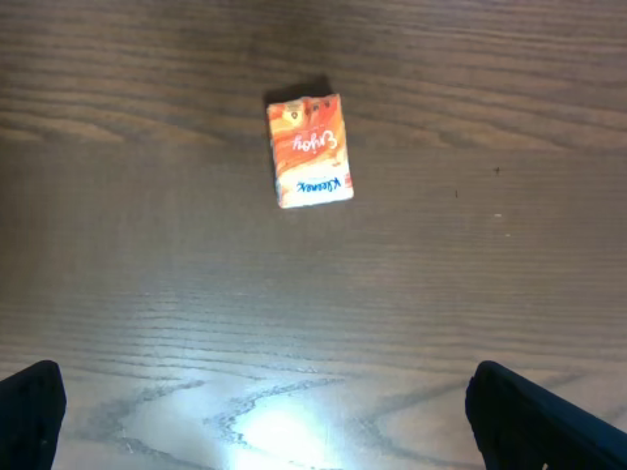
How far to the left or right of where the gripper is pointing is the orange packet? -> 29 millimeters right
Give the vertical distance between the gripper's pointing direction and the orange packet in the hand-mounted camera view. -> 16 millimeters up
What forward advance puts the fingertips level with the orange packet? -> 230 millimeters
